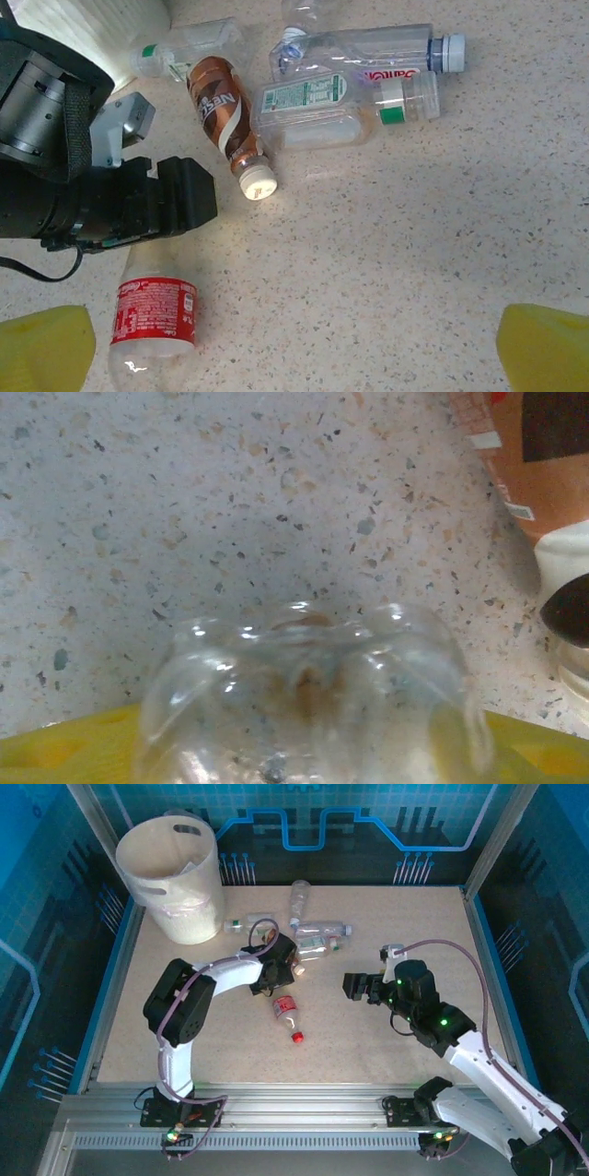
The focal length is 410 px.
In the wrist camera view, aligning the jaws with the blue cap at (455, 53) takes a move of 5.5 inches right and 0.4 inches up.
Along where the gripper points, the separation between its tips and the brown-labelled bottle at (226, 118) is 11.9 inches.
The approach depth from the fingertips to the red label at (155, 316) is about 5.9 inches.
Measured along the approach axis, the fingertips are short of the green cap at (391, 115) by 10.4 inches.
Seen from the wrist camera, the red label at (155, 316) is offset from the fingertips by 3.8 inches left.
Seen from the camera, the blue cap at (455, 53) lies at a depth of 13.6 inches.
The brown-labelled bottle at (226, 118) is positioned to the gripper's left.
